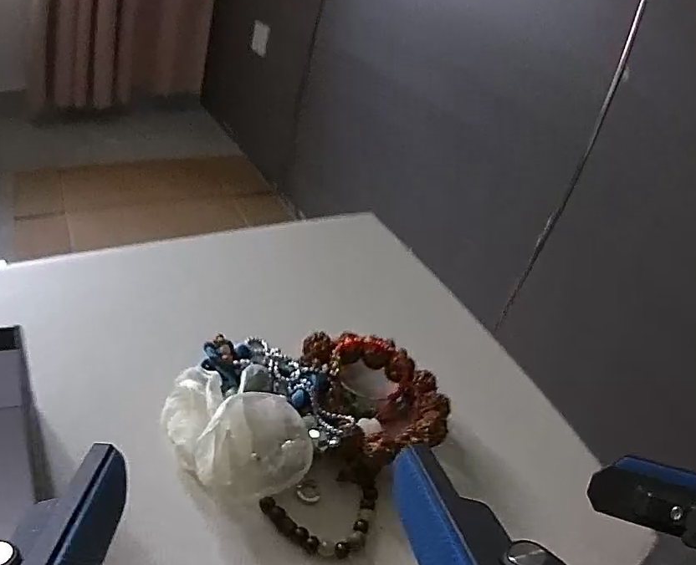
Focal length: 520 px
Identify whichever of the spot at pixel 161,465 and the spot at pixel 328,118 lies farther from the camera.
the spot at pixel 328,118
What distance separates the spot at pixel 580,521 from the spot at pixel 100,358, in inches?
approx. 11.8 in
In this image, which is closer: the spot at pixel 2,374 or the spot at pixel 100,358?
the spot at pixel 2,374
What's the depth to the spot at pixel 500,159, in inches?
approx. 29.7 in
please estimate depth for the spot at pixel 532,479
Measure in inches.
approx. 11.1 in
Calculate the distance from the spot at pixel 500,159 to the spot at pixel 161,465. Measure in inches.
approx. 26.7 in
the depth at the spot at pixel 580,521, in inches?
approx. 10.3 in
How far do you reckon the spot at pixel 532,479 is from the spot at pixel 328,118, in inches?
approx. 38.5 in
